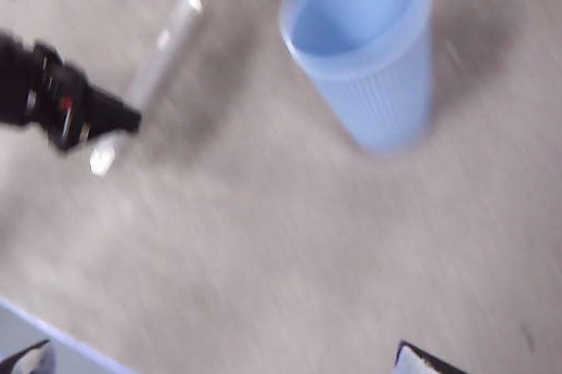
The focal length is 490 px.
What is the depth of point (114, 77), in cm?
54.1
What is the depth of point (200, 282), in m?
0.397
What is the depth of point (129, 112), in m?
0.411
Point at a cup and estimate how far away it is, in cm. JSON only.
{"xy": [367, 68], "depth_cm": 25.9}
